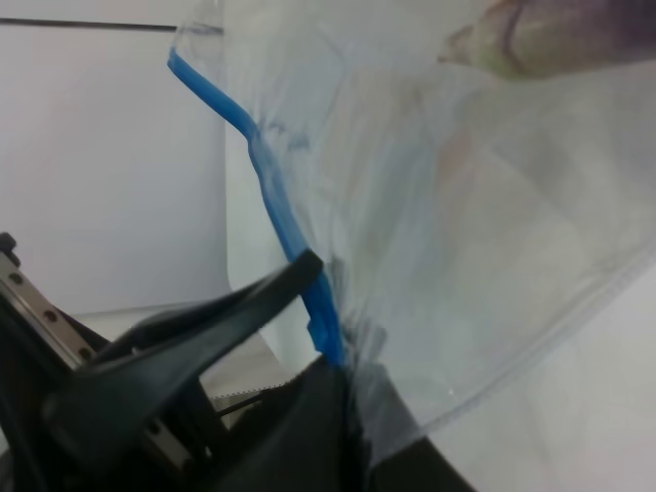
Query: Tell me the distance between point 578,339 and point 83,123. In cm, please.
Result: 69
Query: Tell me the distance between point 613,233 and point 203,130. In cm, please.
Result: 67
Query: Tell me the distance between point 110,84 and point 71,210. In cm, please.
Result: 17
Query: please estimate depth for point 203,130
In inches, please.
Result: 33
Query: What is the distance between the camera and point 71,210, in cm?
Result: 82
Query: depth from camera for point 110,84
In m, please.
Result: 0.78
